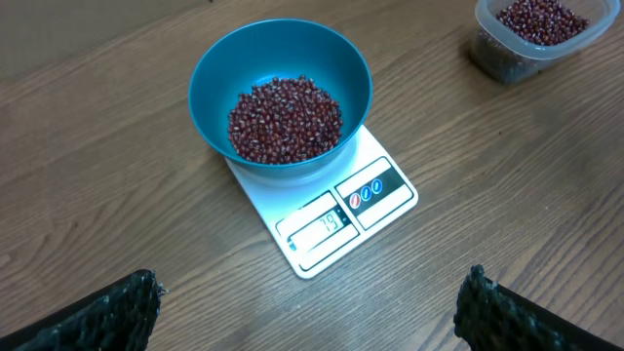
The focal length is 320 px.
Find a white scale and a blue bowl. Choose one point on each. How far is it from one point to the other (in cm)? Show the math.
White scale: at (324, 210), depth ≈ 32.7 cm
Blue bowl: at (287, 48), depth ≈ 34.6 cm
Difference in the image plane ≈ 17.9 cm
Depth difference = 34.6 − 32.7 = 1.9 cm
Straight-line distance = √(difference in the image plane² + depth difference²) = √(17.9² + 1.9²) = 18.0 cm
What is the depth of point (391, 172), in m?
0.344
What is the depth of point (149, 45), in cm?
45.5
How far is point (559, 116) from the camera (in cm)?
39.5
